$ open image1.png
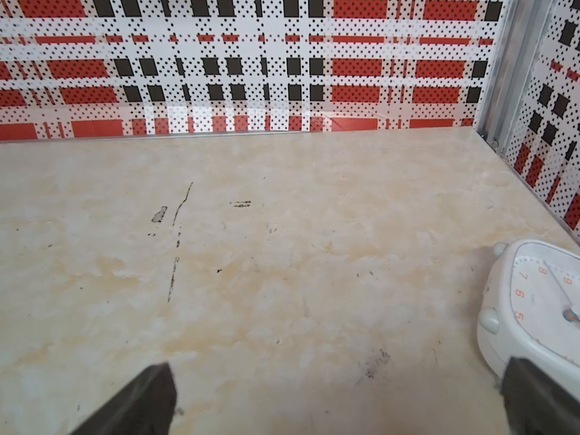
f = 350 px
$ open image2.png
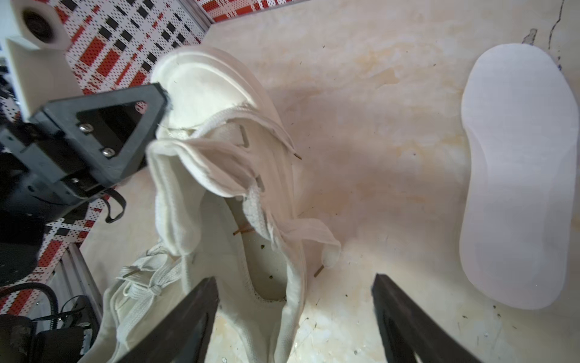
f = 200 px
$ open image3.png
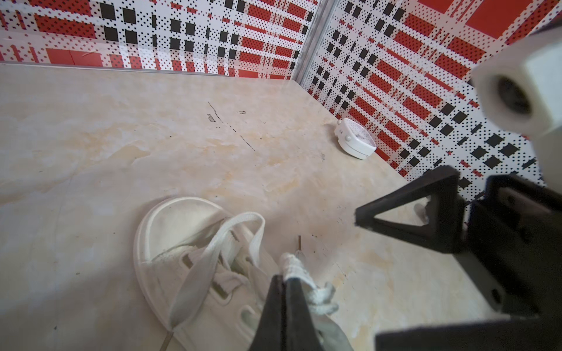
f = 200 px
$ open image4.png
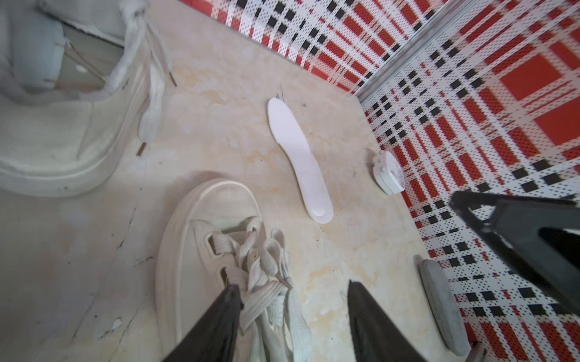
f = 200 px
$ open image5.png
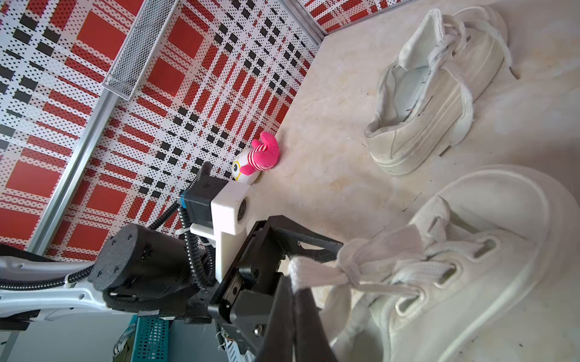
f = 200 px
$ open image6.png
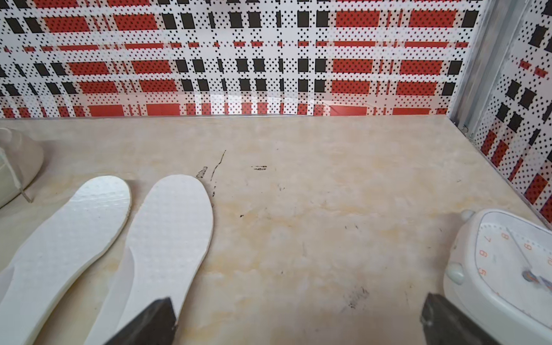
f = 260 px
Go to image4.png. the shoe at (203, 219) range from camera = 18.7 centimetres
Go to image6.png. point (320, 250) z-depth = 24.4 centimetres
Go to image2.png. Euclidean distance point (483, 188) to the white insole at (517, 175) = 2.7 centimetres
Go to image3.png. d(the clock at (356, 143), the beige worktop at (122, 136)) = 41.7 centimetres
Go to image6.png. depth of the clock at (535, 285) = 15.6 centimetres
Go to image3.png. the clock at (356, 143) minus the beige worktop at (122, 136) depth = 17.4 centimetres
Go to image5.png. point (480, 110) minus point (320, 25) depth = -43.7 centimetres
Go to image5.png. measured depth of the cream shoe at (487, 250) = 15.3 centimetres
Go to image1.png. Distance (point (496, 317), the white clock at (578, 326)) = 4.5 centimetres
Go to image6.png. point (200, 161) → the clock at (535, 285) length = 35.7 centimetres
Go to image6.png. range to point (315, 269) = 22.9 centimetres
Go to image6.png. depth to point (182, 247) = 25.3 centimetres
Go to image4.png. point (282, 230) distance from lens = 29.0 centimetres
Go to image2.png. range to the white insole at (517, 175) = 18.4 centimetres
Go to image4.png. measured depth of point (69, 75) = 20.8 centimetres
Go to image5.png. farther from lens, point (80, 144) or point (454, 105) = point (80, 144)
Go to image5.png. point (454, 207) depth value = 18.5 centimetres
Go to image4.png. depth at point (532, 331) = 42.2 centimetres
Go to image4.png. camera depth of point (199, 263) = 16.9 centimetres
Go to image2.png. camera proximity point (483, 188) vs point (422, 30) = point (483, 188)
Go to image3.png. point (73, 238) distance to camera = 17.6 centimetres
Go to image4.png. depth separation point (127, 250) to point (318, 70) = 45.4 centimetres
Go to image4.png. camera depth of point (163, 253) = 18.6 centimetres
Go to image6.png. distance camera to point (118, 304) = 22.0 centimetres
